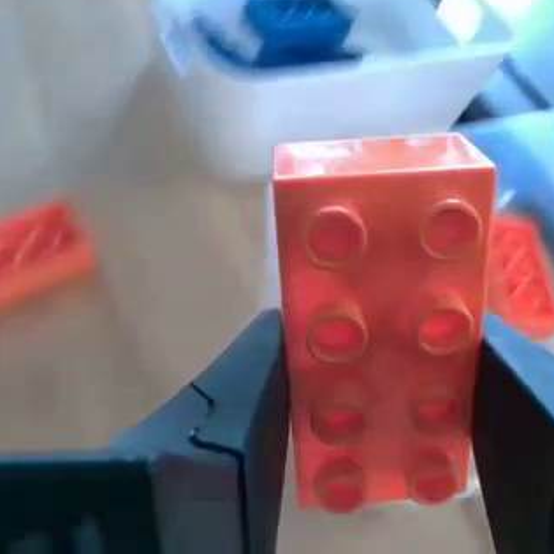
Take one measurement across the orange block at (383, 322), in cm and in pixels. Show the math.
Actual span ≈ 3.1 cm
Endpoints: (284, 329), (480, 317)
Span in the image = √((480 - 284)² + (329 - 317)²) = 196 px
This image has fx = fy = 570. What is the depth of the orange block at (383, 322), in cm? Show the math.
Depth = focal length · actual span / span in the image = 570 · 3.1 / 196 = 9.0 cm
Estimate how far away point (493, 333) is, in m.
0.093
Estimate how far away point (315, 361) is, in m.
0.091
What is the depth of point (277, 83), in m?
0.269
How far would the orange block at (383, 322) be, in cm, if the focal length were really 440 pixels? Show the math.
Depth = focal length · actual span / span in the image = 440 · 3.1 / 196 = 7.0 cm
